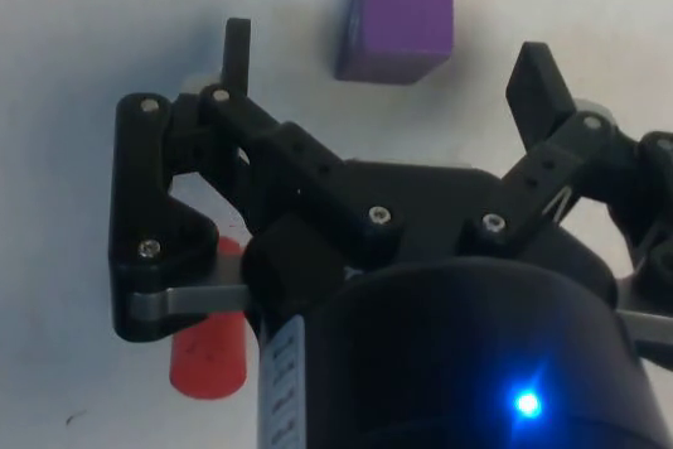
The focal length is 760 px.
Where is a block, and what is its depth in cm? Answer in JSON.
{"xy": [400, 35], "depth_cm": 23.5}
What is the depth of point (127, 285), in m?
0.14
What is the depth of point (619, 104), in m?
0.29
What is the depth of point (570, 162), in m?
0.15
